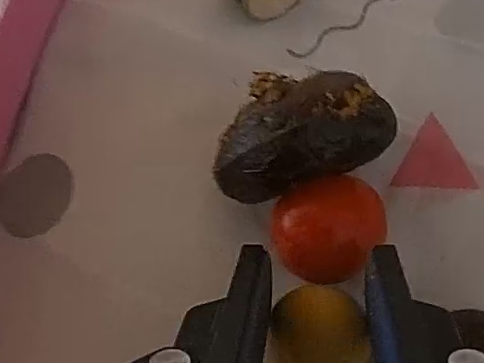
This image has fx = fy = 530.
<question>Tell me if the red tomato at column 325, row 227 is up or down from the dark wrinkled fruit at column 316, row 126 in this photo.</question>
<answer>down</answer>
<question>Does the width of the dark wrinkled fruit at column 316, row 126 fall short of 5.8 cm? Yes or no?</question>
<answer>yes</answer>
